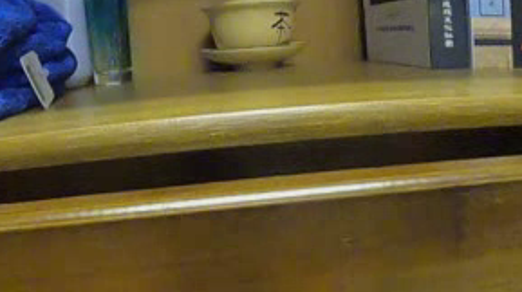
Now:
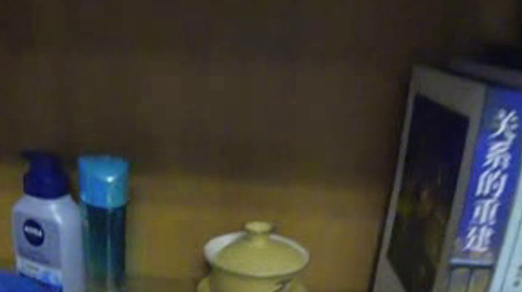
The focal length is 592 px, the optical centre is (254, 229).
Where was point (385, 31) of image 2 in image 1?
out of view
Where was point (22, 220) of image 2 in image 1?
hidden
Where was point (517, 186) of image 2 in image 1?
out of view
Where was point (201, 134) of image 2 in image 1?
out of view
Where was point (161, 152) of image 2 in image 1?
out of view
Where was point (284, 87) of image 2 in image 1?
out of view
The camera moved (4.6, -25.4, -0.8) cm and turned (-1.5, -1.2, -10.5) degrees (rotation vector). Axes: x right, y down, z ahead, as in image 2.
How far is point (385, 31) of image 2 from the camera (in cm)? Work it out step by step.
Same point in image 1: out of view, so can't triangulate
Depth ~ 48.0 cm
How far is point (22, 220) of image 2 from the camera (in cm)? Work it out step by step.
Same point in image 1: hidden, so can't triangulate
Depth ~ 46.7 cm
